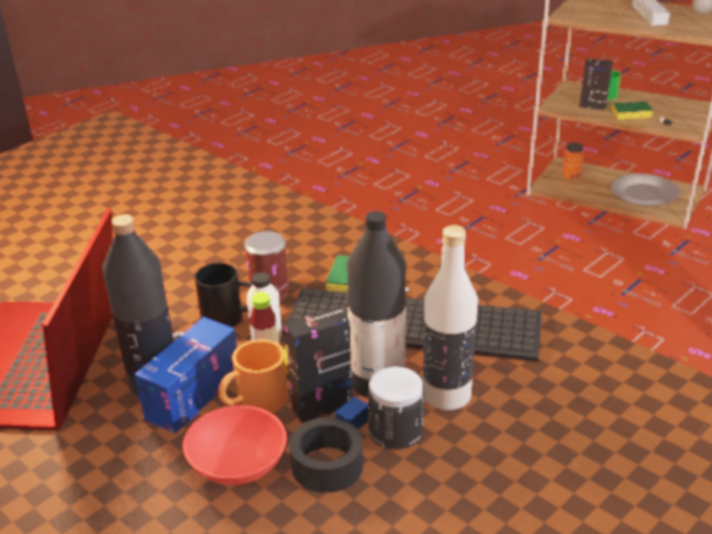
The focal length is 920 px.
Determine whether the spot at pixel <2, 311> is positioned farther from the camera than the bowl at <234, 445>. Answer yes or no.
yes
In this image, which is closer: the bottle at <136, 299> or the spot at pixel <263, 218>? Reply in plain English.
Of the bottle at <136, 299> and the spot at pixel <263, 218>, the camera is closer to the bottle at <136, 299>.
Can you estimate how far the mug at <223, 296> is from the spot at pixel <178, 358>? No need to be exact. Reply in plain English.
The estimated distance from the mug at <223, 296> to the spot at pixel <178, 358> is 0.2m.
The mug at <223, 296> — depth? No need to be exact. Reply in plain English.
In this image, the depth of the mug at <223, 296> is roughly 1.6m.
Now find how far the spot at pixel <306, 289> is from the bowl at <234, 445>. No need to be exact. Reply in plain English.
As the crow flies, the bowl at <234, 445> to the spot at pixel <306, 289> is 0.4m.
